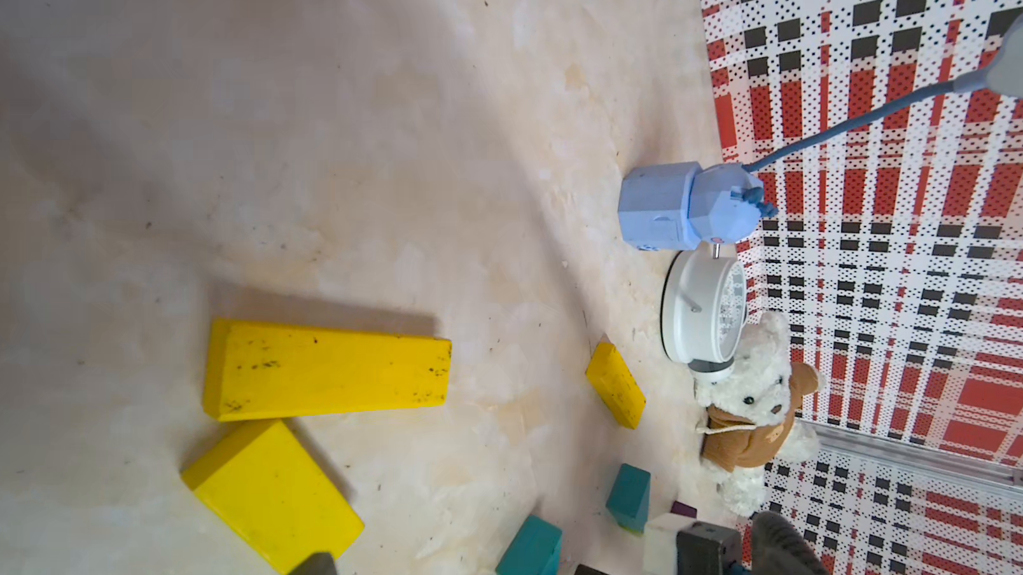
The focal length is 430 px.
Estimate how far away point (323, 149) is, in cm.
16.0
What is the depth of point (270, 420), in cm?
14.7
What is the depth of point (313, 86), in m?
0.154
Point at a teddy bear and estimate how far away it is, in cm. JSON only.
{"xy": [752, 403], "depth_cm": 52.5}
